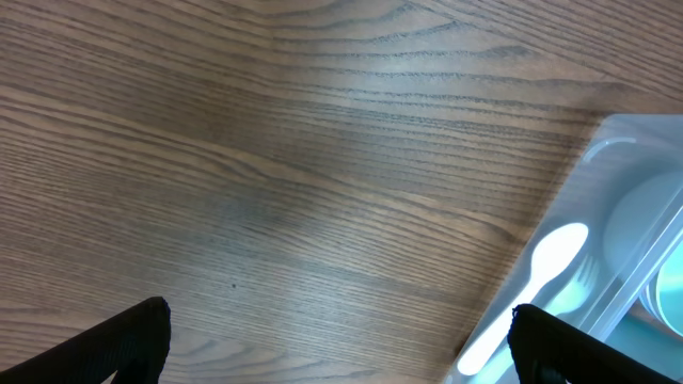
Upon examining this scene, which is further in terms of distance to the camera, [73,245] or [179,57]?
[73,245]

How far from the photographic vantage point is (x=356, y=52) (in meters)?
0.225

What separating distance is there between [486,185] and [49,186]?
0.310m

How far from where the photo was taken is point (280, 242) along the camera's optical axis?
262mm

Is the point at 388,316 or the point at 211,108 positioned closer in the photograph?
the point at 211,108

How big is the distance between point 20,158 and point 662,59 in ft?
1.455

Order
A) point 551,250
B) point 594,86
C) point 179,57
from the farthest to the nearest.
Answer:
point 551,250 > point 594,86 > point 179,57

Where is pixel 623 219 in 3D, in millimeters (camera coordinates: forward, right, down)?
(267, 219, 20)

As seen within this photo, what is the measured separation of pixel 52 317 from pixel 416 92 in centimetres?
32.4

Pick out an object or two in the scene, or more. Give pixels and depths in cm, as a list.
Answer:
- container [612,229]: 27.4 cm
- white spoon [545,267]: 28.3 cm

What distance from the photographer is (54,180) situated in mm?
235

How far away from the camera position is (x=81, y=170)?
234 mm

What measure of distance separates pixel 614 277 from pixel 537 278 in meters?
0.070

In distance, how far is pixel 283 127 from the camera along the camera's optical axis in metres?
0.236

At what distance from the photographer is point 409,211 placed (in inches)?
10.31

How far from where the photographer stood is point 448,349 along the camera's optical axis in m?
0.306

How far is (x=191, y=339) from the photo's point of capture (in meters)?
0.283

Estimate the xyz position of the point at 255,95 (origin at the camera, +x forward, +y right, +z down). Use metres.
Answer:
(0.228, -0.057, -0.064)
